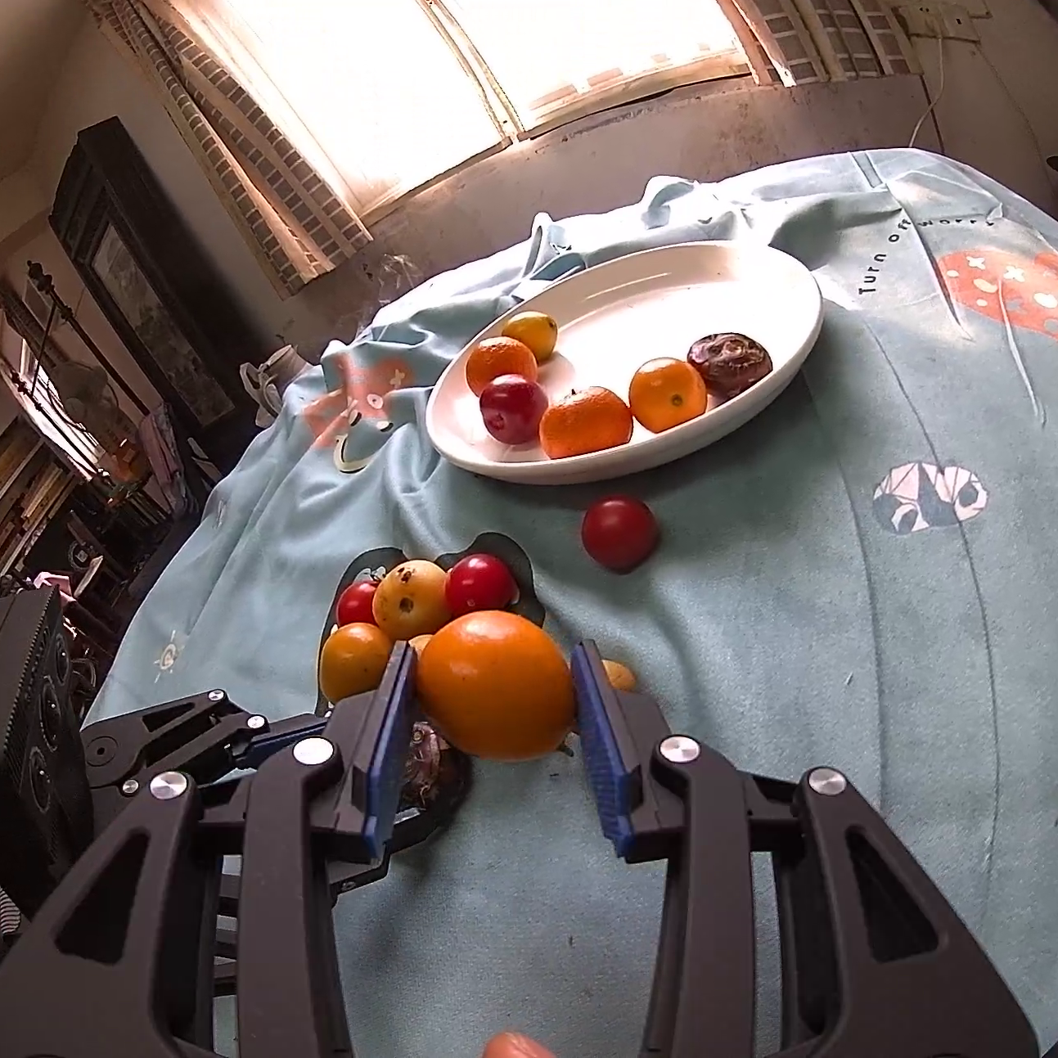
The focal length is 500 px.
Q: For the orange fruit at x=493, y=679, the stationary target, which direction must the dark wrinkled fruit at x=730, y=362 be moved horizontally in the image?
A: Left.
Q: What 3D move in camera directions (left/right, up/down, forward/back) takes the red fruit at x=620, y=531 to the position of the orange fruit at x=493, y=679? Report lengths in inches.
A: Left: 1.9 inches, down: 1.2 inches, back: 3.5 inches.
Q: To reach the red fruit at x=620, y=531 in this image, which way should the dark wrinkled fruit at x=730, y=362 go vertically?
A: Down.
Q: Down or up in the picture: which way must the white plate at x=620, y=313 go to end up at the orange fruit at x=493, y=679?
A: Down.
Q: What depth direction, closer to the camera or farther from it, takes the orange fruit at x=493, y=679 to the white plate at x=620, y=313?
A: Farther.
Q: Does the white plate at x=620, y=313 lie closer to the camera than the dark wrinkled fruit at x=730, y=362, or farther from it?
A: Farther.
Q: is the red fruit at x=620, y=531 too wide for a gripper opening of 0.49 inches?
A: Yes.
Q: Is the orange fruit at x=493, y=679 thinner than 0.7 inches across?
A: No.
